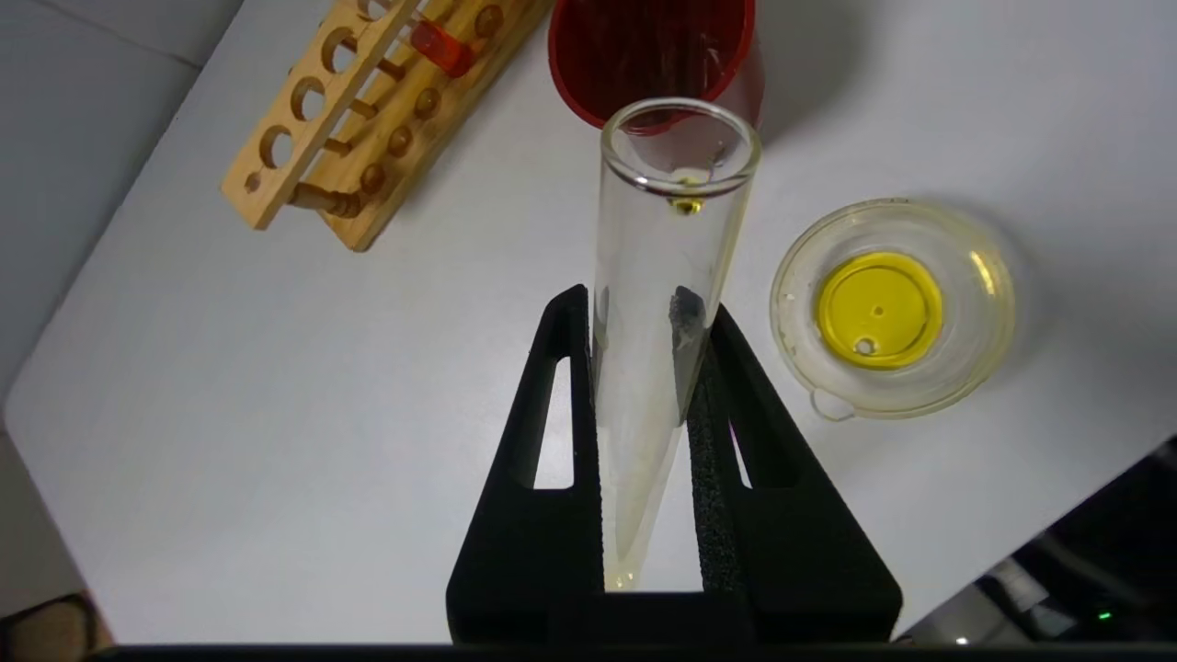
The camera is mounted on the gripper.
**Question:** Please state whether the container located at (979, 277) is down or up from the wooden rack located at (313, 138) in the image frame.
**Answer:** Down.

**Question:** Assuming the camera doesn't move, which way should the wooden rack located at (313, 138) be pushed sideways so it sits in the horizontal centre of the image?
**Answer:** Right.

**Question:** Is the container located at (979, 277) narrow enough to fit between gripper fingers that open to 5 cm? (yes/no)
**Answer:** No.

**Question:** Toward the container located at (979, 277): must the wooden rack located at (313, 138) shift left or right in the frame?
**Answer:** Right.

